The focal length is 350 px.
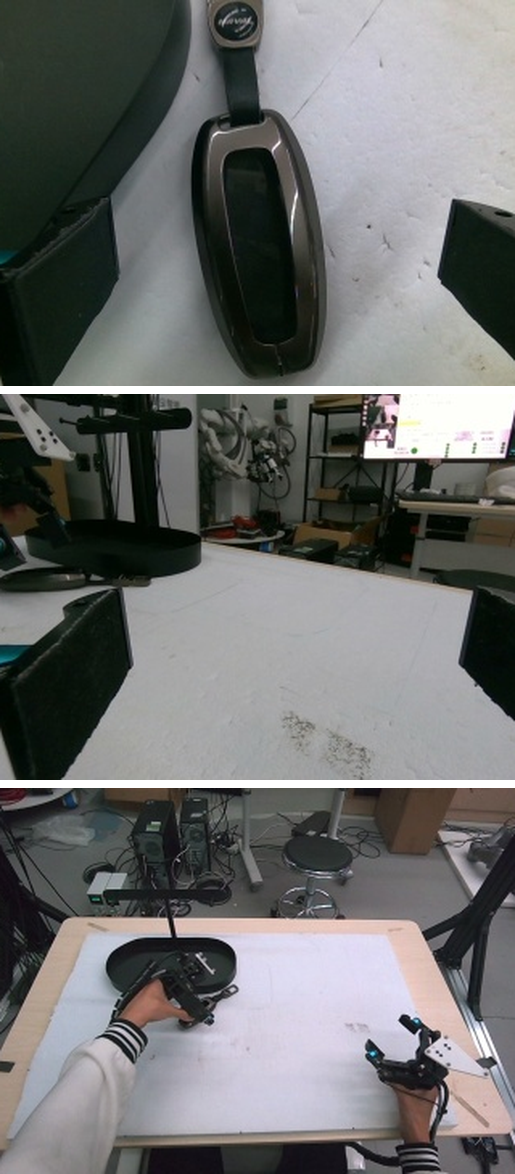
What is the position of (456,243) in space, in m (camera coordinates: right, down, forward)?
(0.051, 0.013, 0.092)

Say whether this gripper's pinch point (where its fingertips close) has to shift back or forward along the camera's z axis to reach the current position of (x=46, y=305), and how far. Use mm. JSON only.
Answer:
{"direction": "back", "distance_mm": 53}

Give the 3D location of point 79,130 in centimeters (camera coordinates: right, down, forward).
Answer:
(-6.7, -2.3, 12.8)

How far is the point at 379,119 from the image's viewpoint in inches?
5.30

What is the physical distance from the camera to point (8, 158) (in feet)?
0.414

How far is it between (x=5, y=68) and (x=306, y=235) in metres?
0.129

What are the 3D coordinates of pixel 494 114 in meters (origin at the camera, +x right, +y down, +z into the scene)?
(0.091, -0.030, 0.137)

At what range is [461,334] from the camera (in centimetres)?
13.2

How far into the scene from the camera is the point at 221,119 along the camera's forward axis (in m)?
0.118

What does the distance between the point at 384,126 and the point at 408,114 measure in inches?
0.41

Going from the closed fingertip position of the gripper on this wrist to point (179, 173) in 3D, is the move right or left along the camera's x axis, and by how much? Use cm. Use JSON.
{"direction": "left", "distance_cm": 3.4}

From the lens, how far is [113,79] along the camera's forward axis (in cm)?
12.9

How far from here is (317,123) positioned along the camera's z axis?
0.134 metres

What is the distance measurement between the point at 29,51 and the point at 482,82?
0.571 feet

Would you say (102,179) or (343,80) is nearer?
(102,179)

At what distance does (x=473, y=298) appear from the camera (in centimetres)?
8.7

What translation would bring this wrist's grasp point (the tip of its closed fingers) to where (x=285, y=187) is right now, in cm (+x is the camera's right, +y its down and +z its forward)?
(0.4, -0.9, 0.0)

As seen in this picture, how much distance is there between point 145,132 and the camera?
12.3 centimetres

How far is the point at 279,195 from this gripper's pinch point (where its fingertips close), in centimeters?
0.7

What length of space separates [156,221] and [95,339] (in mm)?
49

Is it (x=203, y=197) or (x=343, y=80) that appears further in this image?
(x=343, y=80)

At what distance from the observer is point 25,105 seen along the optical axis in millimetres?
128

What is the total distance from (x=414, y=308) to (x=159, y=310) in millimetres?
94

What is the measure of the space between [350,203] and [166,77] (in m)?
0.080
